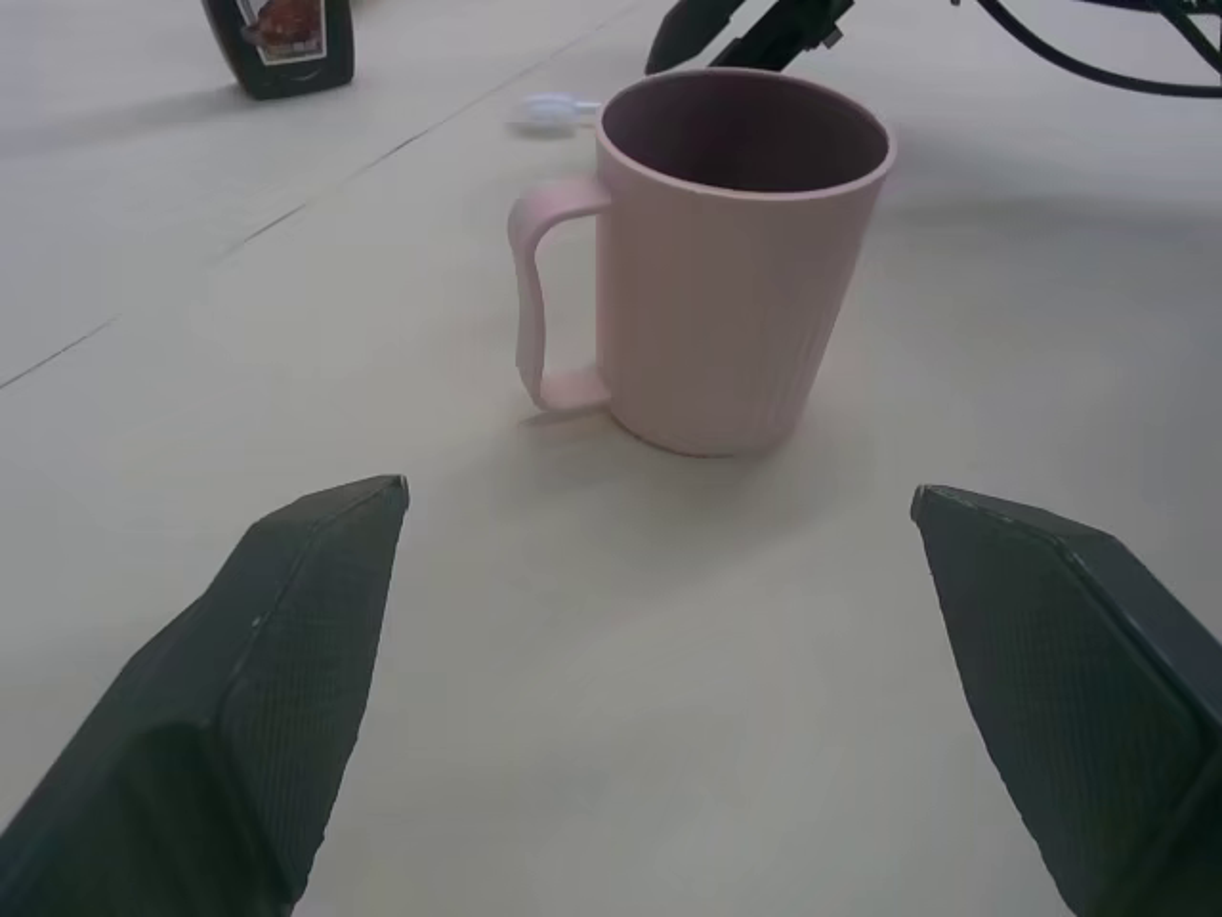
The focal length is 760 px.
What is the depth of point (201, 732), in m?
0.06
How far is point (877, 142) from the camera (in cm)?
20.2
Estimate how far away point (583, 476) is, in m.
0.24
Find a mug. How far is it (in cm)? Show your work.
Pixel: (732, 153)
Endpoints: (619, 418), (743, 71)
Span in pixels = √((743 − 619)² + (418 − 71)²) = 368 px
Physical span ≈ 11.2 cm
Distance = focal length × physical span / span in pixels = 760 × 11.2 / 368 = 23.1 cm
